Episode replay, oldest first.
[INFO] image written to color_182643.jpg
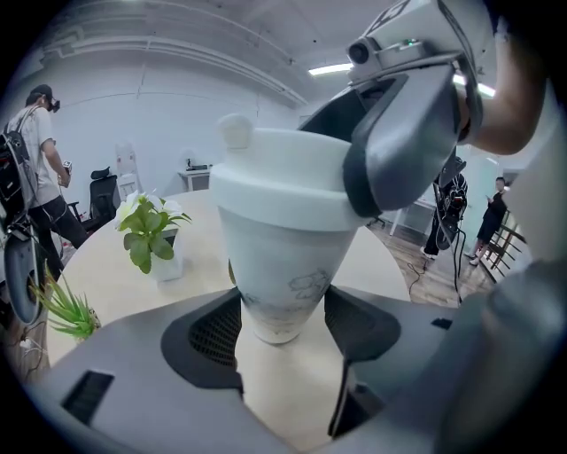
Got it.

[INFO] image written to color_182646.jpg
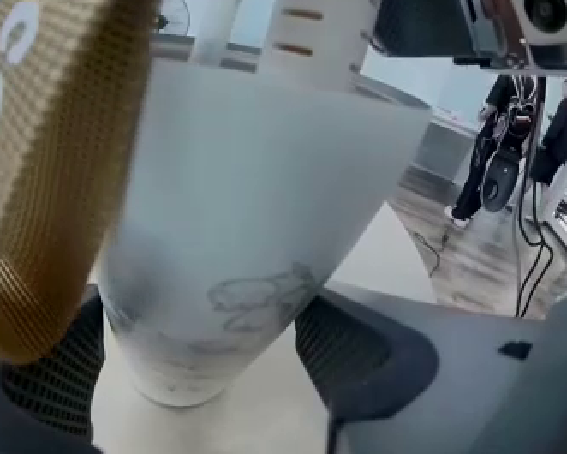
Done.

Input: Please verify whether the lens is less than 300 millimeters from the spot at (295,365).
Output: Yep.
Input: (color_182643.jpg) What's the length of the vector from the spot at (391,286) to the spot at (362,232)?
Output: Close to 232 millimeters.
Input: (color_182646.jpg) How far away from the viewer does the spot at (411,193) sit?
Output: Looks like 2760 millimeters.
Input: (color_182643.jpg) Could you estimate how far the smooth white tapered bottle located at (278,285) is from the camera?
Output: Depth: 45 millimeters.
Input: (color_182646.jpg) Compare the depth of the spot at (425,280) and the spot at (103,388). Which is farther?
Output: Looks like the spot at (425,280).
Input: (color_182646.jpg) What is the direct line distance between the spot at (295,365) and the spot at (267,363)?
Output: About 19 millimeters apart.
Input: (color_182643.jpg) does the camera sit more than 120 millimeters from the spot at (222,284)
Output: Yep.
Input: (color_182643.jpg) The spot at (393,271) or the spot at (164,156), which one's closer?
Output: The spot at (393,271) sits closer.
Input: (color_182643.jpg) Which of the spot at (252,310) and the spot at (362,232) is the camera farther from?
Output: I think the spot at (362,232).
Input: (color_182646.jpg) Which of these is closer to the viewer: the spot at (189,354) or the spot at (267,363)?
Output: It looks like the spot at (189,354) is nearer.
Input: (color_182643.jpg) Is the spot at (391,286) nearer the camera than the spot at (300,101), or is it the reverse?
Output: The spot at (391,286), by the look of it.
